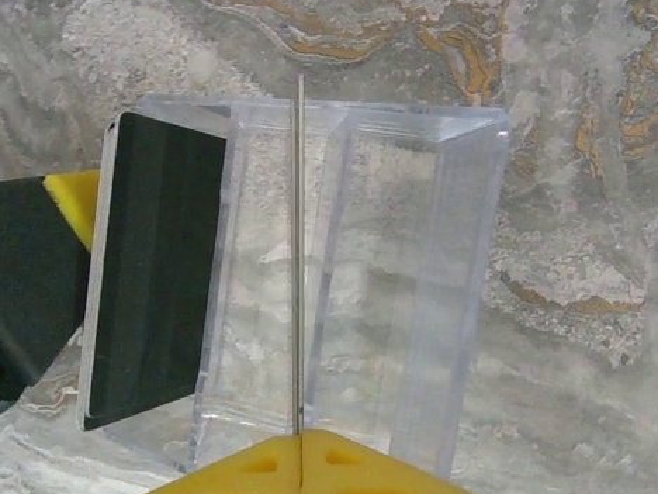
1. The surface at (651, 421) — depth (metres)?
0.167 metres
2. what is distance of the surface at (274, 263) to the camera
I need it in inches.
7.6 inches
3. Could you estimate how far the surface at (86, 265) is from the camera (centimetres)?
15.7 centimetres
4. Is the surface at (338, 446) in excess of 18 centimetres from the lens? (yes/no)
no
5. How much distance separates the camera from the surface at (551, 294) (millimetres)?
172 millimetres
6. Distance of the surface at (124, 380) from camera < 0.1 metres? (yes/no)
no
